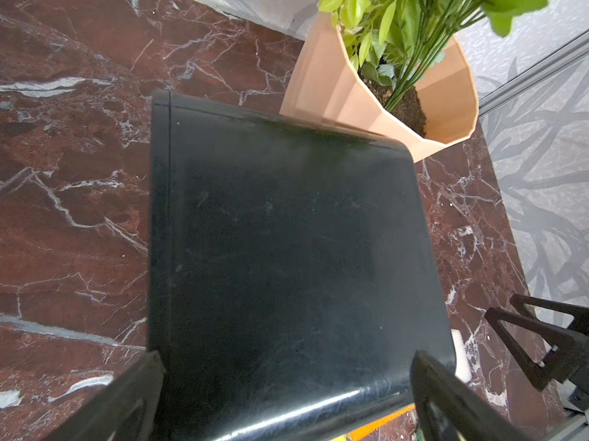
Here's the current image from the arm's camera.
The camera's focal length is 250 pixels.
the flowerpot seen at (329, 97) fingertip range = 21.4 centimeters.
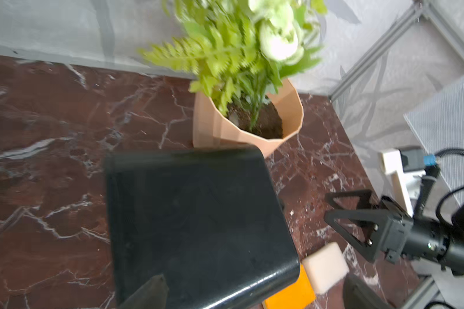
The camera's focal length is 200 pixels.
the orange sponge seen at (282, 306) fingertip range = 34.5 centimeters.
